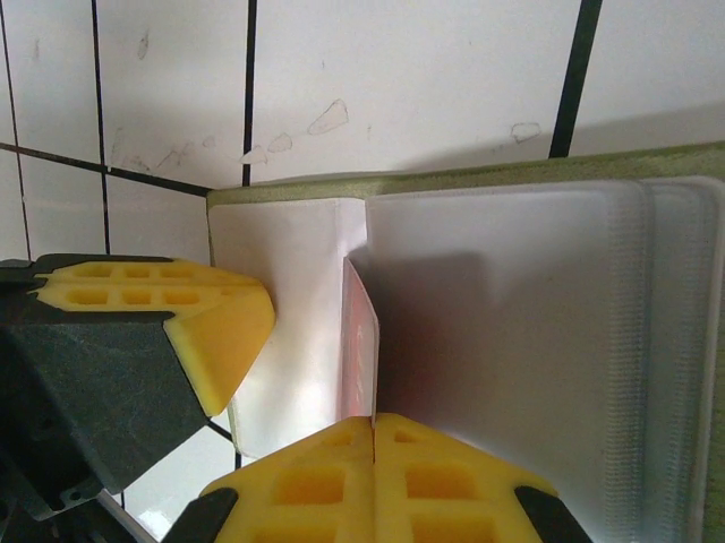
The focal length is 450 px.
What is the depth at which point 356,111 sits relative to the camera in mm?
125

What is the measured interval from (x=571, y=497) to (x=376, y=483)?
0.054m

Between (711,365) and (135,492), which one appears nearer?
(711,365)

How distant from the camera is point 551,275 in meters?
0.087

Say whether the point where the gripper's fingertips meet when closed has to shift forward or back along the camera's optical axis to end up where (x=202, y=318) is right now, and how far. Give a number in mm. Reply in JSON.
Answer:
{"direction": "forward", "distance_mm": 29}

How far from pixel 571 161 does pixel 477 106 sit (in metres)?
0.026

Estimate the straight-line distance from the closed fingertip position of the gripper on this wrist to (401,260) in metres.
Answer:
0.043

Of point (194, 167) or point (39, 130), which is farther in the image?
point (39, 130)

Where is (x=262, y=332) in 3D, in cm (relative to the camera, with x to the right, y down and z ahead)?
(-3.3, 1.8, 14.7)

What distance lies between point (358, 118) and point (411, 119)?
0.67 inches

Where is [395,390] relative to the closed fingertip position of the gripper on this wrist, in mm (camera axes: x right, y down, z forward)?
(7, -4, 27)

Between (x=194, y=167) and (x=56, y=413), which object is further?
(x=194, y=167)

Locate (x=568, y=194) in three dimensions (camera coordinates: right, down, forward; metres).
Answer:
(0.039, -0.015, 0.084)

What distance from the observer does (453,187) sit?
109 millimetres

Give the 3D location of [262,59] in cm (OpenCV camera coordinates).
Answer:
(-3.2, -6.9, 14.1)

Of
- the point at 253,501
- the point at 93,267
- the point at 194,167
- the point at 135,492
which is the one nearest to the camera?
the point at 253,501

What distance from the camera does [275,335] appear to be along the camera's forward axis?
0.519ft

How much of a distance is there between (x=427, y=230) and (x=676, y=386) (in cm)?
5.8

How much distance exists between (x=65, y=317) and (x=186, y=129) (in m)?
0.090

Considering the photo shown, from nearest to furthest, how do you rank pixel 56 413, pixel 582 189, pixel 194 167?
pixel 582 189 < pixel 56 413 < pixel 194 167

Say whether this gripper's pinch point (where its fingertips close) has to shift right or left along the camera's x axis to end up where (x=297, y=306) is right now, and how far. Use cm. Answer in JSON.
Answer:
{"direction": "left", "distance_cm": 2.4}

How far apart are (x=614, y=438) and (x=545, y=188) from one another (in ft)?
0.166

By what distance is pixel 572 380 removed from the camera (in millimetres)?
88

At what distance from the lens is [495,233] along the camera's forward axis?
0.093m

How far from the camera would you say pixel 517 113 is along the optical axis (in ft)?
0.330

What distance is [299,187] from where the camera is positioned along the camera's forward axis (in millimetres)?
141

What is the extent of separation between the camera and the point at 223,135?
0.517 feet
